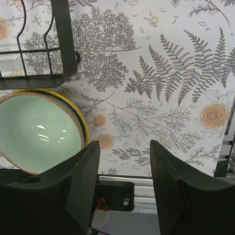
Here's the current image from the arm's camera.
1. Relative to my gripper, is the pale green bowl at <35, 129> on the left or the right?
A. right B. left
B
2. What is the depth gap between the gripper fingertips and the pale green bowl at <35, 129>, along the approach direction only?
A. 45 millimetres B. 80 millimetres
B
